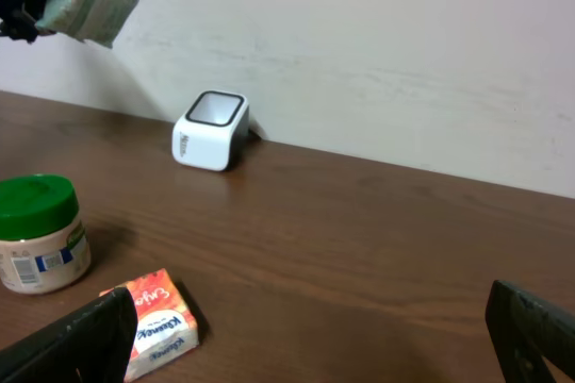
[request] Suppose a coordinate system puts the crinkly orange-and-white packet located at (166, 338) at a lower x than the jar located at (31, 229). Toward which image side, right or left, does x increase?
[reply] left
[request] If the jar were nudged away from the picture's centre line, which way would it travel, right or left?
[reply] left
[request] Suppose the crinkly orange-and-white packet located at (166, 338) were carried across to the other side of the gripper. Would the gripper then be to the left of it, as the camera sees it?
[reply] yes
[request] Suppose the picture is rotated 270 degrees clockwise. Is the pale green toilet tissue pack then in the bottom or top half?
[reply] bottom
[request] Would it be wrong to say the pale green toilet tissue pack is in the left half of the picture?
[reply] no
